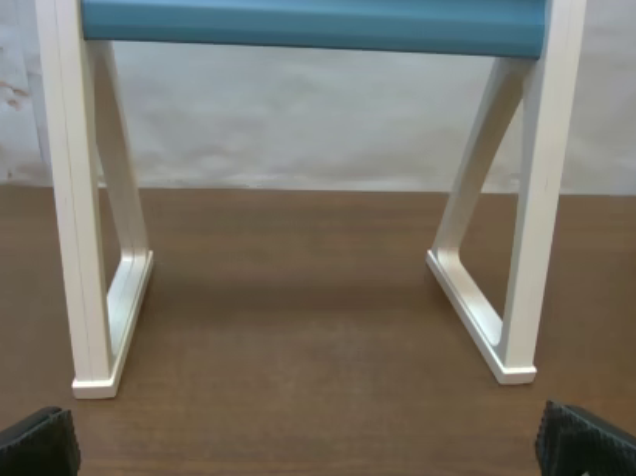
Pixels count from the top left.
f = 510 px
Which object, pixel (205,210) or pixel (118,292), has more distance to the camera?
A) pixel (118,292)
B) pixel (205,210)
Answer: B
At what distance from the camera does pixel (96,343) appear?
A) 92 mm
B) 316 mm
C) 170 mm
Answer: B
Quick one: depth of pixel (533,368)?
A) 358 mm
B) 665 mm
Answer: A
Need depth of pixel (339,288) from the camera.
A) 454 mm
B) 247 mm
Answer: A
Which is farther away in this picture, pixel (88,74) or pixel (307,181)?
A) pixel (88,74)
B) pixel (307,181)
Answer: B
